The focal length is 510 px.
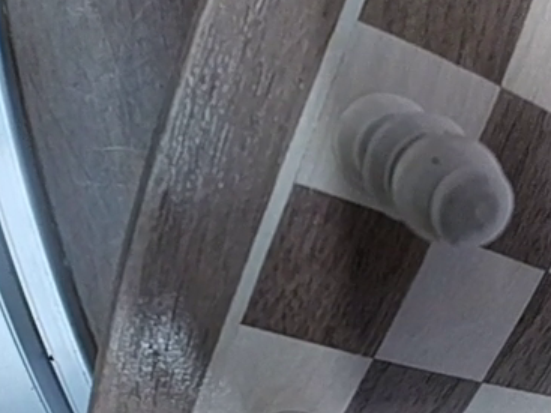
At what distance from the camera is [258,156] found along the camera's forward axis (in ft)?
0.291

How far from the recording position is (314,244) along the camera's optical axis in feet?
0.310

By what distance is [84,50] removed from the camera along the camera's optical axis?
0.336ft

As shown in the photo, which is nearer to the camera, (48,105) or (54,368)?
(48,105)

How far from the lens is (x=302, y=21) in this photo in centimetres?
8.2

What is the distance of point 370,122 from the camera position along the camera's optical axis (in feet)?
0.265

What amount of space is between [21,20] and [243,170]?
6.2cm

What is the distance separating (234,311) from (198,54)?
49 mm

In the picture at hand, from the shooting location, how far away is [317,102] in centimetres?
8.6

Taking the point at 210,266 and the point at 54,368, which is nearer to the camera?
the point at 210,266

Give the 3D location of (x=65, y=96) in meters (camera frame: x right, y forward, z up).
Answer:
(-0.046, 0.105, 0.025)

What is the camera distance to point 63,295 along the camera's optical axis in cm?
12.0

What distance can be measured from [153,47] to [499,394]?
0.113m

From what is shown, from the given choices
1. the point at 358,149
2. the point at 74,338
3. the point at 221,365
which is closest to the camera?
the point at 358,149

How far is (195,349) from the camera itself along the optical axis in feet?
0.328

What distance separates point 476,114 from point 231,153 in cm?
4.5

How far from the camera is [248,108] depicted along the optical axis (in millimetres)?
86

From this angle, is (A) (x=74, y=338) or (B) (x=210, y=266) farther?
(A) (x=74, y=338)

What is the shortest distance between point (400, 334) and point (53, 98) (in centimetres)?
9.1

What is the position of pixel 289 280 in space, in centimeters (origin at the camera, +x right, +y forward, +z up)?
(0.3, 9.6, -1.4)

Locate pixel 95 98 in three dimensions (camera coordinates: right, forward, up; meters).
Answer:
(-0.039, 0.106, 0.024)

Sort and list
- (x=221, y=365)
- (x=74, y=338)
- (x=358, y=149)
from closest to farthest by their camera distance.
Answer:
(x=358, y=149) < (x=221, y=365) < (x=74, y=338)
